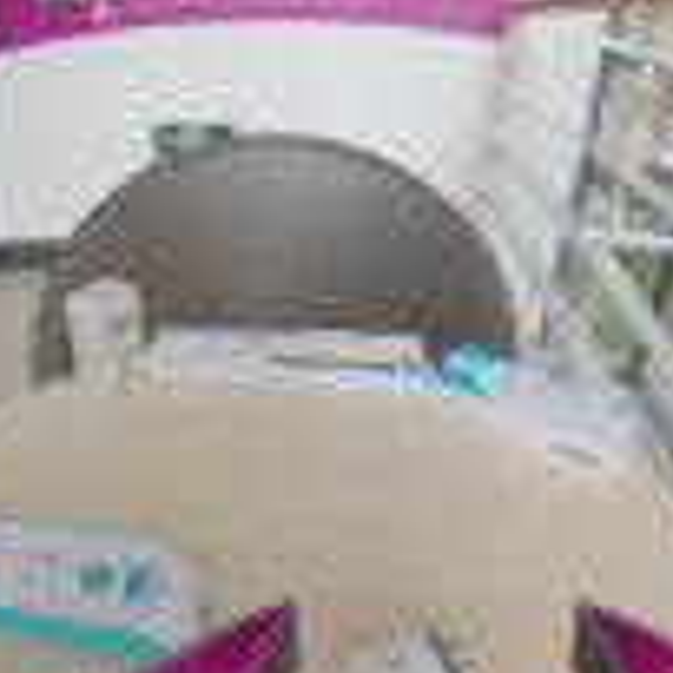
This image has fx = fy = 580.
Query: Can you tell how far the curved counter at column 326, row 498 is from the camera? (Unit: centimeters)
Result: Roughly 34.6 centimeters
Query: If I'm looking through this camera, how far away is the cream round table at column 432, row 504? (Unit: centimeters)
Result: Roughly 34.3 centimeters
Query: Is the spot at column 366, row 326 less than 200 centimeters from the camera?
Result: Yes
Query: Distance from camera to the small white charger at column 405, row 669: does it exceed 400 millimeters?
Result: No
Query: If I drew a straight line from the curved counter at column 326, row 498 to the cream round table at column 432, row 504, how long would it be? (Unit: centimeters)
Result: Roughly 6.6 centimeters
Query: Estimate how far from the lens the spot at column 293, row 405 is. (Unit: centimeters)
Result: Roughly 42.6 centimeters
